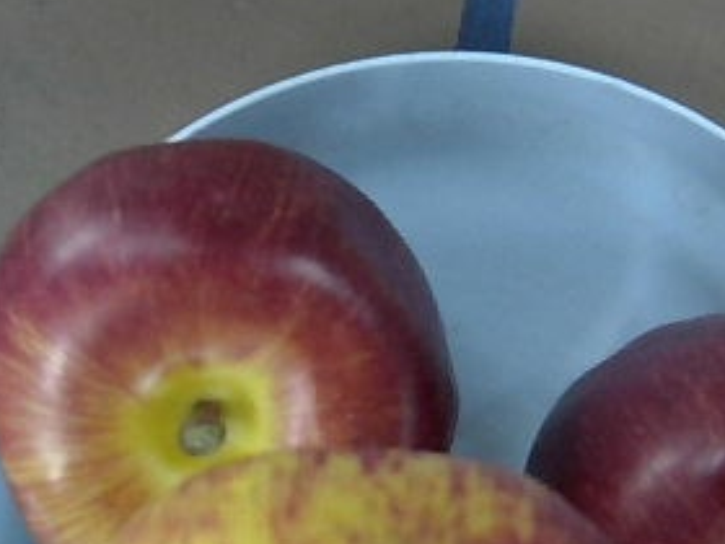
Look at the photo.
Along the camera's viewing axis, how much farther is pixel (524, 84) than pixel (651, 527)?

~3.9 centimeters

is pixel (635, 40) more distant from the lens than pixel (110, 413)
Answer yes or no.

Yes

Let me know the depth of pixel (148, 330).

~16.7 centimeters

